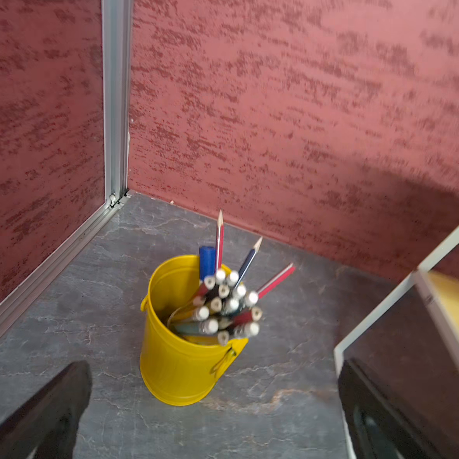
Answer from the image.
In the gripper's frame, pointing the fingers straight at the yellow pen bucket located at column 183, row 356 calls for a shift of 2.6 centimetres left and 10.2 centimetres down.
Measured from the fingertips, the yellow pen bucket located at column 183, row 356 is 13.6 centimetres away.
